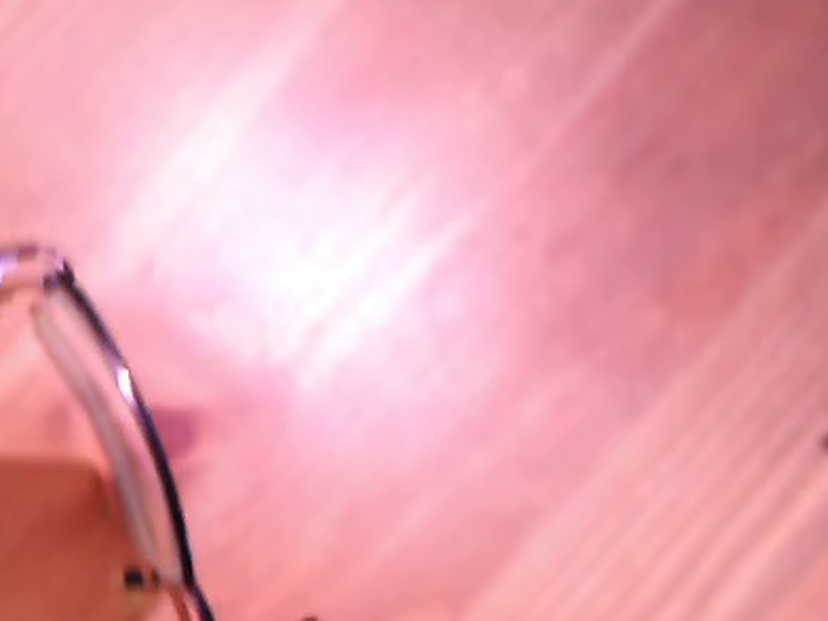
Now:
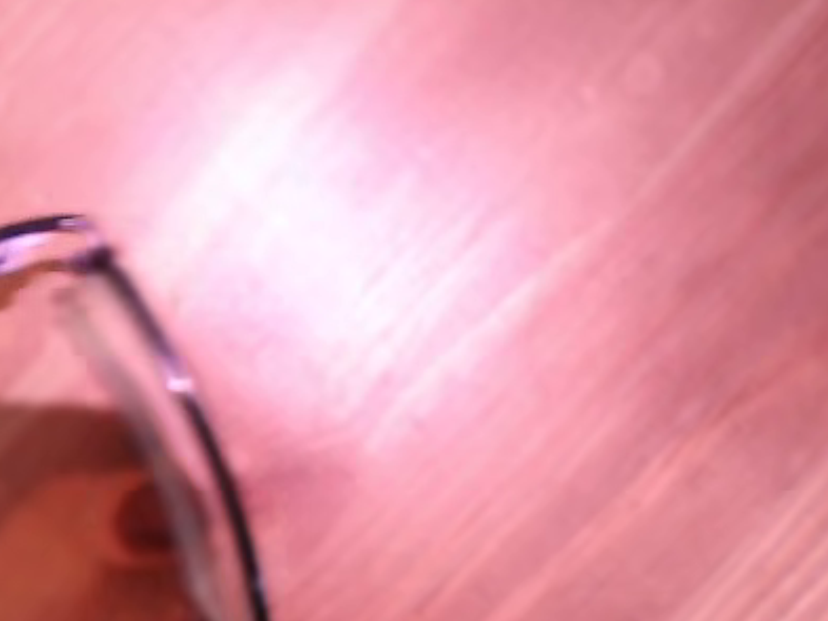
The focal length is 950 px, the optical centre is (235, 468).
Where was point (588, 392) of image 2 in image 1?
[477, 337]
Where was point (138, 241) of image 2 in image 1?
[117, 219]
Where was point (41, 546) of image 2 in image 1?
[42, 460]
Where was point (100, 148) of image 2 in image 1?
[87, 144]
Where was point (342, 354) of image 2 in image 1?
[281, 307]
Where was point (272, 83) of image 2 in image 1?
[222, 93]
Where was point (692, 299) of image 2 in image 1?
[557, 263]
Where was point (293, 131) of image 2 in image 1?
[240, 131]
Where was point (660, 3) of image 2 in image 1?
[526, 30]
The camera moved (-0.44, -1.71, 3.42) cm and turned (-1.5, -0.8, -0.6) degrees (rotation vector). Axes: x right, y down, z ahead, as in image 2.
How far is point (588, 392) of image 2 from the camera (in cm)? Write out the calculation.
In image 1: (477, 337)
Lens distortion: small
With the camera's turn undone = (477, 337) rotated by (1.5, 0.8, 0.6) degrees = (494, 314)
Shift in x = 494 − 588 = -94 px
Pixels from centre = 494 − 235 = 259 px
Depth = (focal length × move right − pixels from centre × move ahead) / shift = (950 × (-0.44) − 259 × 3.42) / (-94) = (-418 − 885.78) / (-94) = -1303.78 / (-94) = 13.9 cm
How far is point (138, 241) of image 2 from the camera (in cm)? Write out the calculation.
In image 1: (117, 219)
Lens distortion: small
With the camera's turn undone = (117, 219) rotated by (1.5, 0.8, 0.6) degrees = (132, 191)
Shift in y = 191 − 241 = -50 px
Pixels from centre = 191 − 468 = -277 px
Depth = (focal length × move down − pixels from centre × move ahead) / shift = (950 × (-1.71) − (-277) × 3.42) / (-50) = (-1624.5 − (-947.34)) / (-50) = -677.16 / (-50) = 13.5 cm
